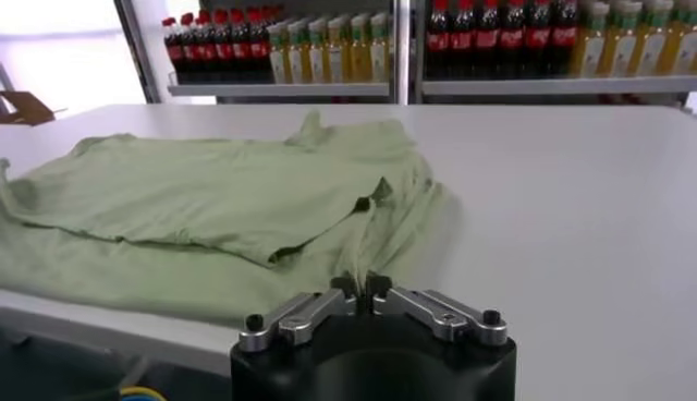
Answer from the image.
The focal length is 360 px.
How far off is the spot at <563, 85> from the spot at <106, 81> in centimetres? They're about 253.7 cm apart.
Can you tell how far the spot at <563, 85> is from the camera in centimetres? It's roughly 105.5 cm from the lens.
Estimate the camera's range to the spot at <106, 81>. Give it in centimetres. The spot at <106, 81> sits about 227.1 cm away.
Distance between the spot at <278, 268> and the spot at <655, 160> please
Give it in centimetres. About 47.5 cm.
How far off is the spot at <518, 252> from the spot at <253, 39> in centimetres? Around 121.7 cm, point to point.
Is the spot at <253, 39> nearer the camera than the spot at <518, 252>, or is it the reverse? The closer one is the spot at <518, 252>.
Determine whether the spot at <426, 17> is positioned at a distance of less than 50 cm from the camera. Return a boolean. false
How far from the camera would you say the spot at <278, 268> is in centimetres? It's roughly 29.0 cm from the lens.
